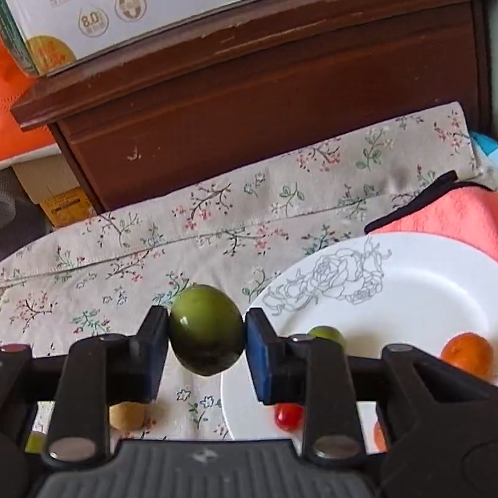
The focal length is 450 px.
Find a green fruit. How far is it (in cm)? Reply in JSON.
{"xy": [204, 319], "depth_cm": 13.2}
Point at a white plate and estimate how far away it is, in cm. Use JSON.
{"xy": [418, 289], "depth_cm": 27.9}
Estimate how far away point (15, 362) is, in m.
0.082
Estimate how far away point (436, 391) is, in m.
0.074
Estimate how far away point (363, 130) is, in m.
0.405
